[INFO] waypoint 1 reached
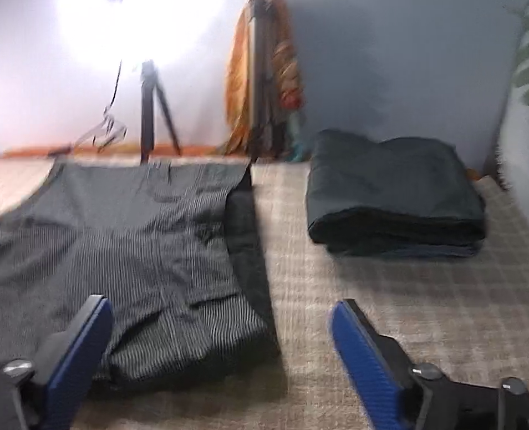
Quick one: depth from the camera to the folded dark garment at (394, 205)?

around 39.0 cm

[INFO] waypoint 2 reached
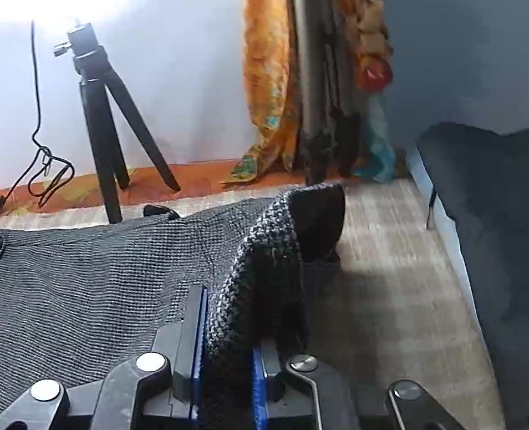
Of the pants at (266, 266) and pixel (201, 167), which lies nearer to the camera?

the pants at (266, 266)

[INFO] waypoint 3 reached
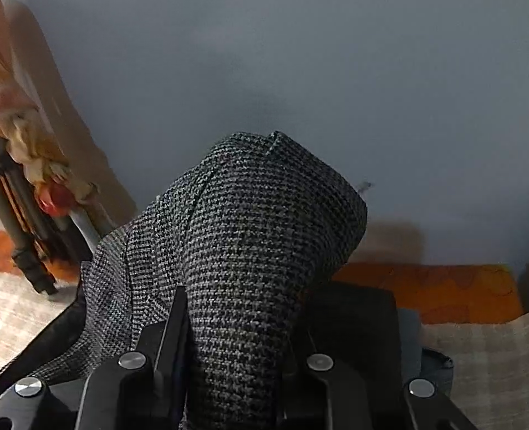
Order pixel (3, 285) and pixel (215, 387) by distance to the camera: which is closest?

pixel (215, 387)

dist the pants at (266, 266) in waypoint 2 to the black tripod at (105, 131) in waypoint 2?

around 25.2 cm

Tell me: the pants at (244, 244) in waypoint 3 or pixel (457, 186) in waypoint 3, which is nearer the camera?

the pants at (244, 244) in waypoint 3

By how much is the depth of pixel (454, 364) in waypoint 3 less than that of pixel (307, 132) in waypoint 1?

41.8 cm

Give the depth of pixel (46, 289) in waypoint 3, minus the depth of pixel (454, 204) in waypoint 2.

5.1 cm

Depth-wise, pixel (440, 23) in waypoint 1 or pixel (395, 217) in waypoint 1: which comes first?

pixel (395, 217) in waypoint 1

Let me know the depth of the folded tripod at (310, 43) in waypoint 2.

around 26.0 cm

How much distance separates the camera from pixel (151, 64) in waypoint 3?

around 21.5 cm

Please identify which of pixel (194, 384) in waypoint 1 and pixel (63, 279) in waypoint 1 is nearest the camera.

pixel (194, 384) in waypoint 1

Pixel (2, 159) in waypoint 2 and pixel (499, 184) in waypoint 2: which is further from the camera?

pixel (2, 159) in waypoint 2

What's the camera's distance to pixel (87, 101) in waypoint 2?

around 27.0 cm

